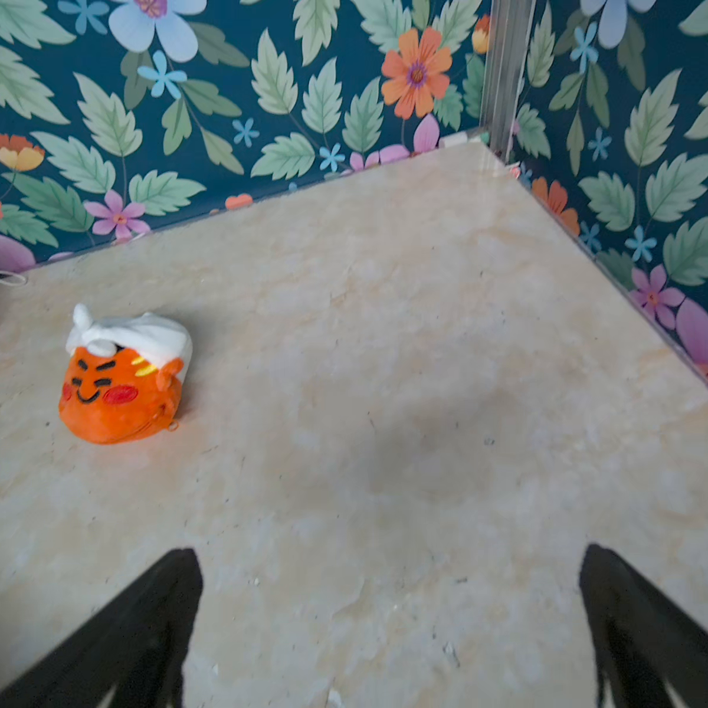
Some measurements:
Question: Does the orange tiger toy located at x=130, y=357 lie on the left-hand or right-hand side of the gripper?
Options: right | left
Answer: left

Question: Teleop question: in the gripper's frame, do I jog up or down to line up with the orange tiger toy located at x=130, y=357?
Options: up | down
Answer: down

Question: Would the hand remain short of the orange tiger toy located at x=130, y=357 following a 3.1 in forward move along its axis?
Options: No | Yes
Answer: Yes

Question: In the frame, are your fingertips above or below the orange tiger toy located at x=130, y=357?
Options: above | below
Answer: below

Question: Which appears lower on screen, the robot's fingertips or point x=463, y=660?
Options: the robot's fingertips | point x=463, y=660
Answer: point x=463, y=660

